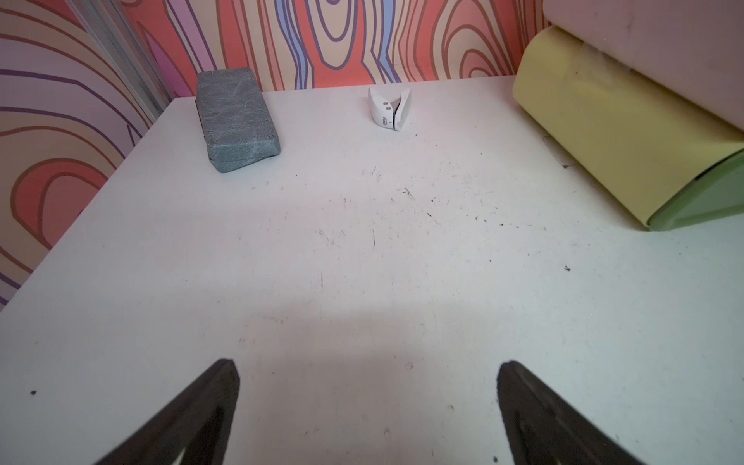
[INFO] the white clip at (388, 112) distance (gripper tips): 257mm
